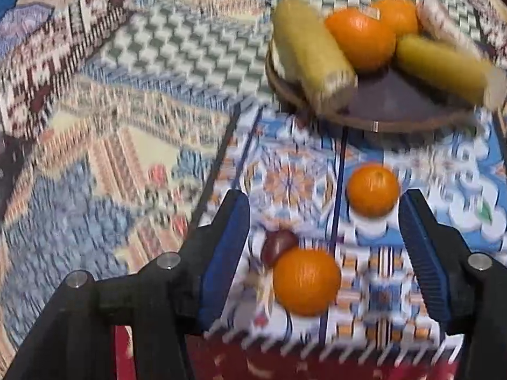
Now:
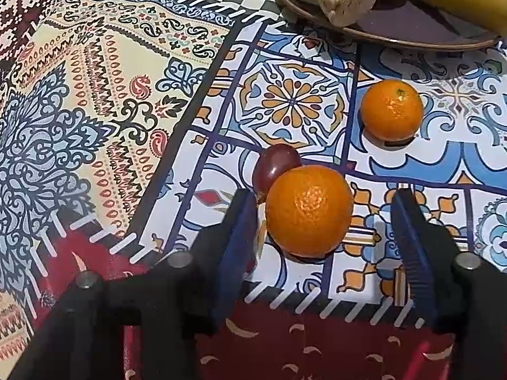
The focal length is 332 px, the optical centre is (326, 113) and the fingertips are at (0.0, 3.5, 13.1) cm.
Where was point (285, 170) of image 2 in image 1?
[287, 249]
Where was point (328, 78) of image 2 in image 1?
[318, 160]
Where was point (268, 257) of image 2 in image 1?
[277, 317]
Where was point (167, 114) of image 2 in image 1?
[184, 200]
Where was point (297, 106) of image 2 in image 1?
[293, 189]
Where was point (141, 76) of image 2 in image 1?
[158, 165]
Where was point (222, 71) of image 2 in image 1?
[227, 159]
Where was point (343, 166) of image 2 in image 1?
[333, 240]
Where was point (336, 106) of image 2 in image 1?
[326, 187]
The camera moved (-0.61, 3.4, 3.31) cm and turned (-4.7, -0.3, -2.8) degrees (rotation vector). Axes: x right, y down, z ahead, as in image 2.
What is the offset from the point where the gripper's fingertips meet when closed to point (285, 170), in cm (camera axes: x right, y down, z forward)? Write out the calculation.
Match in image 1: (287, 249)
Lens distortion: too large to triangulate
Depth: about 14.2 cm
Right of the camera = (x - centre x) * depth / focal length = (285 - 326) * 14.2 / 332 = -1.8 cm
Down from the camera = (y - centre y) * depth / focal length = (170 - 113) * 14.2 / 332 = 2.4 cm
Offset = (right, down, depth) - fingertips = (-1.8, 2.4, 14.2) - (0.0, 3.5, 13.1) = (-1.8, -1.1, 1.1) cm
Is that point where the fingertips would close? maybe
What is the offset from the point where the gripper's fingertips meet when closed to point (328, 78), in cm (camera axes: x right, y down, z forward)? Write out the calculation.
Match in image 1: (318, 160)
Lens distortion: small
Corrected for the turn = (318, 160) rotated by (4.7, 0.3, 2.8) degrees = (318, 132)
Disparity in y = 132 - 78 = 54 px
Pixels from centre = 132 - 113 = 19 px
Depth = (focal length * move down - pixels from centre * move ahead) / disparity = (332 * 3.4 - 19 * 3.31) / 54 = (1128.8 - 62.89) / 54 = 1065.91 / 54 = 19.7 cm
Right of the camera = (x - centre x) * depth / focal length = (328 - 326) * 19.7 / 332 = 0.1 cm
Down from the camera = (y - centre y) * depth / focal length = (78 - 113) * 19.7 / 332 = -2.1 cm
Offset = (right, down, depth) - fingertips = (0.1, -2.1, 19.7) - (0.0, 3.5, 13.1) = (0.1, -5.6, 6.6) cm
Is that point where the fingertips would close? no
